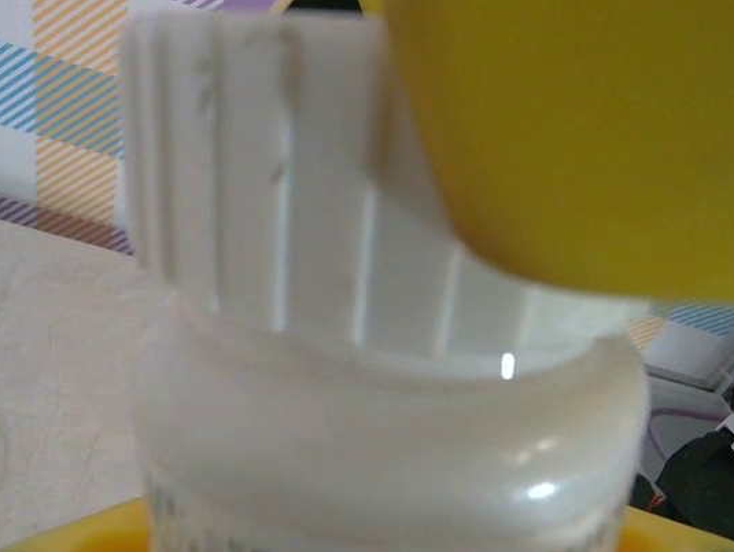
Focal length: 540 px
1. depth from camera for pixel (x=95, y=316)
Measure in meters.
around 0.488 m
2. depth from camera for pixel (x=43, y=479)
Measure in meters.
around 0.349 m
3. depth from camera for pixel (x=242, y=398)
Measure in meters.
around 0.050 m
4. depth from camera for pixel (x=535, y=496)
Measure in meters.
around 0.048 m
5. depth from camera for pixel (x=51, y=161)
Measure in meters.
around 0.599 m
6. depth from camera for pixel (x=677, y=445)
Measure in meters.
around 0.625 m
